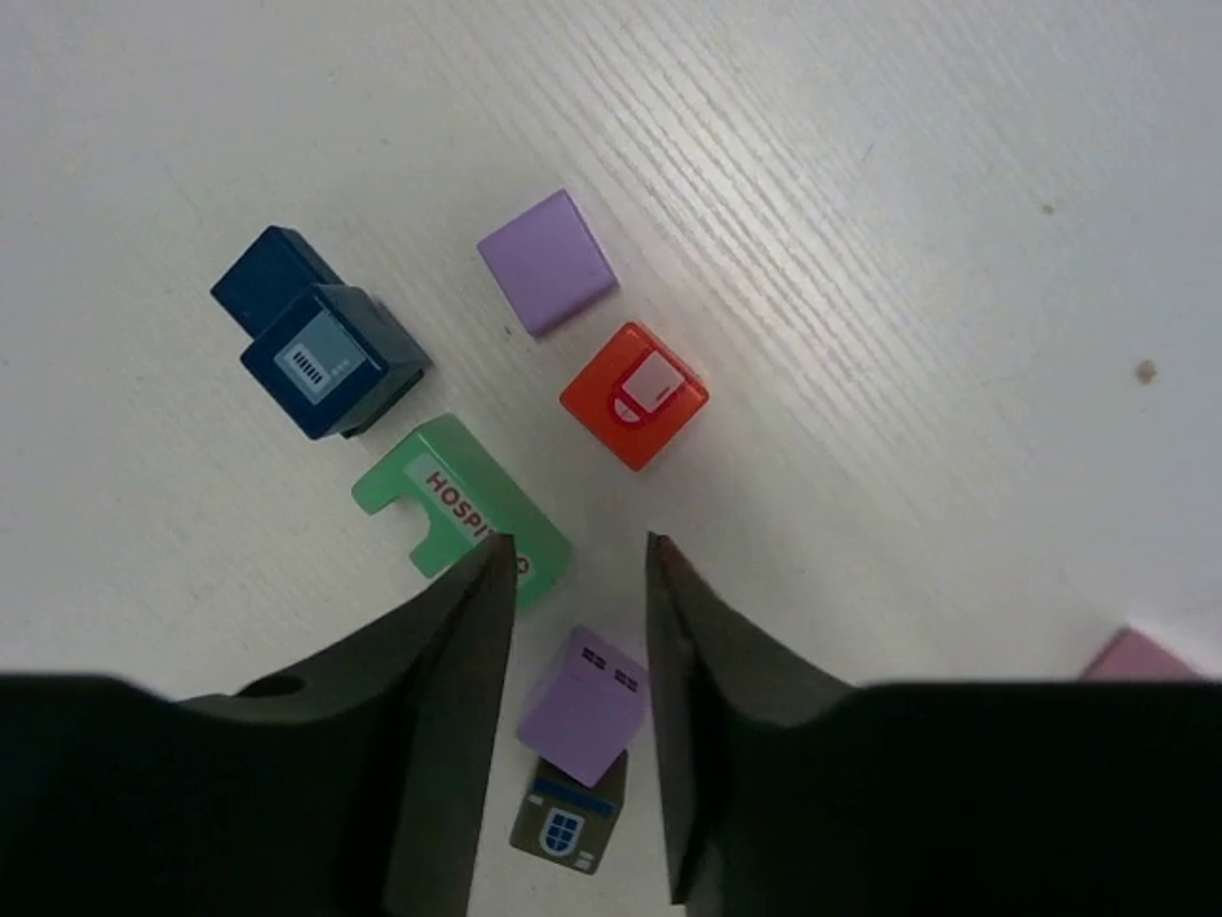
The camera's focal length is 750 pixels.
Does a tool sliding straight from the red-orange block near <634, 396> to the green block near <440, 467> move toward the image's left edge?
yes
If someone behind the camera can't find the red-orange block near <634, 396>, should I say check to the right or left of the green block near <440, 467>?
right
